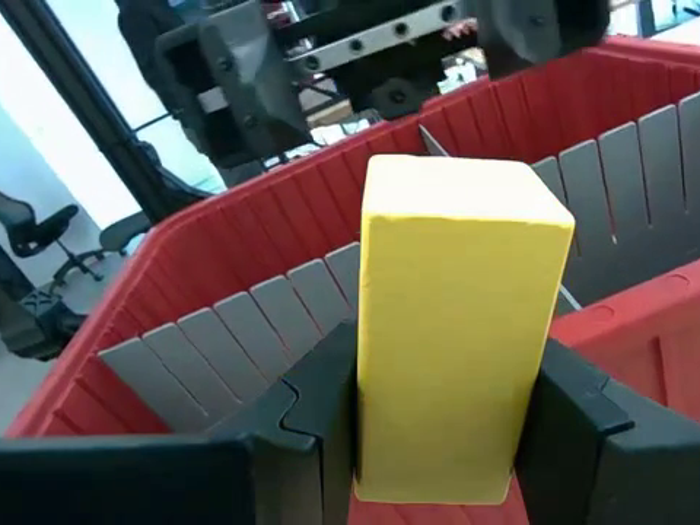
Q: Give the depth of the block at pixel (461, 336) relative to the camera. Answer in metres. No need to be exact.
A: 0.08m
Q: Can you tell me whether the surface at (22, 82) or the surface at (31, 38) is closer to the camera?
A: the surface at (31, 38)
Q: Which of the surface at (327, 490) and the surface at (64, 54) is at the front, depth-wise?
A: the surface at (327, 490)
